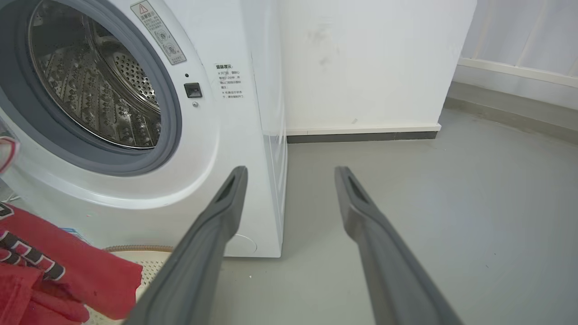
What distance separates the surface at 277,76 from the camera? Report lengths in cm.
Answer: approximately 63.3 centimeters
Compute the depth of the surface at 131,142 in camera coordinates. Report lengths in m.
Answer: approximately 0.586 meters
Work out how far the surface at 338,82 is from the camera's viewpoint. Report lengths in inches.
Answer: approximately 35.3 inches
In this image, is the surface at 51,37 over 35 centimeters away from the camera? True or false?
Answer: true
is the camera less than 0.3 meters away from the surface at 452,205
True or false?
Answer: false
